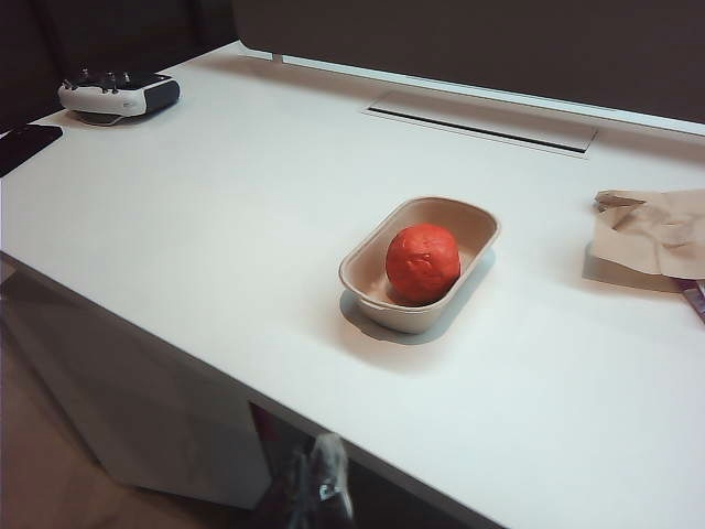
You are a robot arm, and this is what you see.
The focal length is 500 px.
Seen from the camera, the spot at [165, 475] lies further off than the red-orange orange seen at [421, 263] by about 587 mm.
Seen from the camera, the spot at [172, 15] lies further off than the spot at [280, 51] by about 1710 mm.
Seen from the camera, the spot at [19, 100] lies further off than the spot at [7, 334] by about 1343 mm.
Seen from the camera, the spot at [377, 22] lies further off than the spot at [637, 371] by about 494 mm.
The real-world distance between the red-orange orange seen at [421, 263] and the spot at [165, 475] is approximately 863 mm.
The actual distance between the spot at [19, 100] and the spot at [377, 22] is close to 1964 mm.
